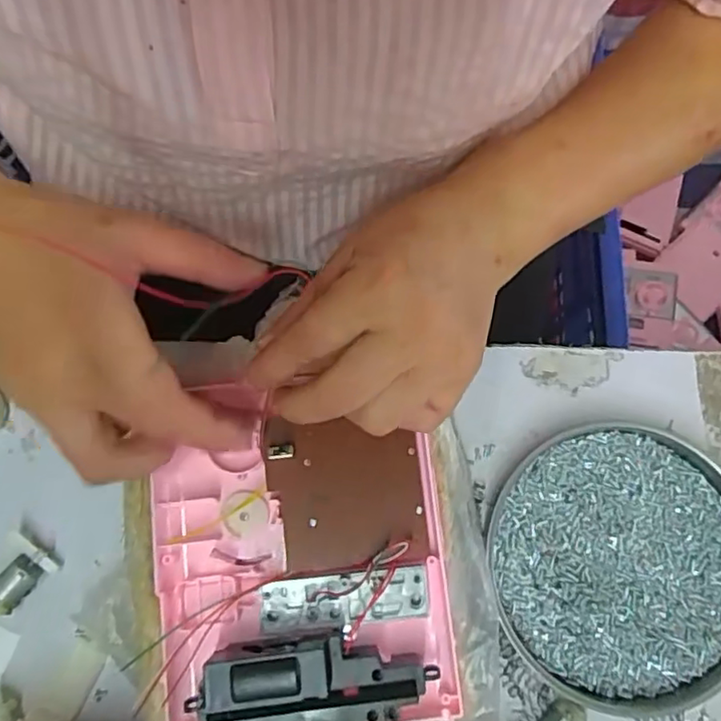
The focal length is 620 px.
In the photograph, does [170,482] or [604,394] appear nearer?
[170,482]

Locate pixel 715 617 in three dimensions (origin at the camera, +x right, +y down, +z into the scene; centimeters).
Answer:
(17.6, 12.7, 30.1)

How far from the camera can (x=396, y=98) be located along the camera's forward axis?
0.814 feet

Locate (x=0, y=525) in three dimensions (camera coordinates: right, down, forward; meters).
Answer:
(-0.189, 0.087, 0.329)

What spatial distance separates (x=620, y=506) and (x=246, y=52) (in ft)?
0.887

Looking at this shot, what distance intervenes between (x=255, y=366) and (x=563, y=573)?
19.0cm

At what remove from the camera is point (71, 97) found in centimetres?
25.8

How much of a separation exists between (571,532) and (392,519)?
0.322 ft

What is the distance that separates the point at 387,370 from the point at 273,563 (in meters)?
0.117

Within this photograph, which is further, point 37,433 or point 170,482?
point 37,433

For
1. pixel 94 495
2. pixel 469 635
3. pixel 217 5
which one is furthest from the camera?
pixel 94 495

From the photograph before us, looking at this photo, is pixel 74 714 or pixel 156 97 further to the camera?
pixel 74 714

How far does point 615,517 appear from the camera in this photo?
316mm

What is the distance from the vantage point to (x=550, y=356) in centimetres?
34.9

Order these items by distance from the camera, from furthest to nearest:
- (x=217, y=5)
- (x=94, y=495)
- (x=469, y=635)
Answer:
(x=94, y=495)
(x=469, y=635)
(x=217, y=5)

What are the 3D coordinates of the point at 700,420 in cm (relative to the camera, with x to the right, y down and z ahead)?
(18.8, 3.4, 33.9)

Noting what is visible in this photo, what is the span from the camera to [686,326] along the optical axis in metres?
0.987

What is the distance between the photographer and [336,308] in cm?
25.8

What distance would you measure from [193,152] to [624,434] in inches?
9.83

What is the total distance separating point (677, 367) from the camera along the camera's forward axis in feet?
1.137

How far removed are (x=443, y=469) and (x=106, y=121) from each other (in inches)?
8.29

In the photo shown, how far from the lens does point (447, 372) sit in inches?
10.63

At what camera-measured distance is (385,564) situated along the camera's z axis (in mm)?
284
